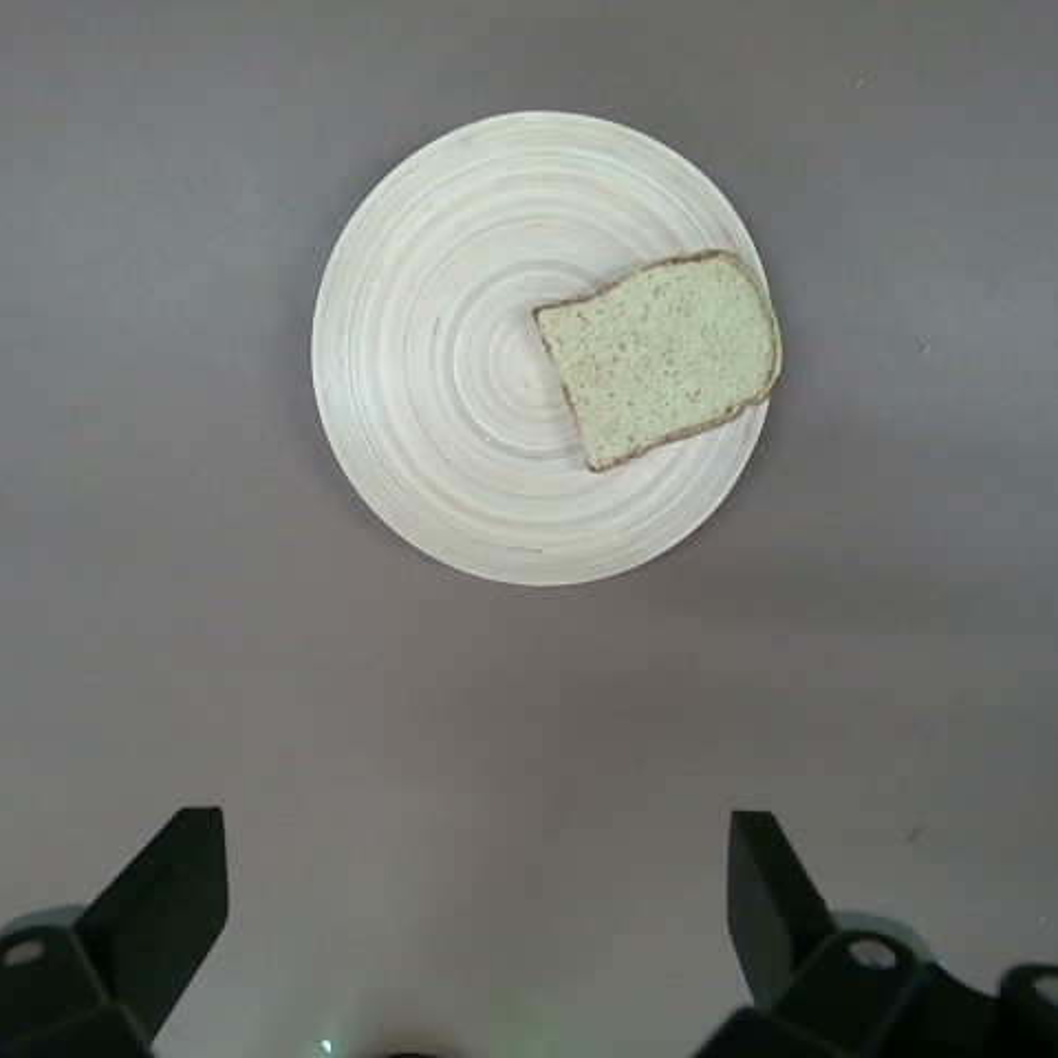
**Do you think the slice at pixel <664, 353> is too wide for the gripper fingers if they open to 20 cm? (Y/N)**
N.

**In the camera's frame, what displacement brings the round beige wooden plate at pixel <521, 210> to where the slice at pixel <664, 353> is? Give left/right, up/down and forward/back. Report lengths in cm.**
9.2 to the right, 9.3 down, 0.1 back

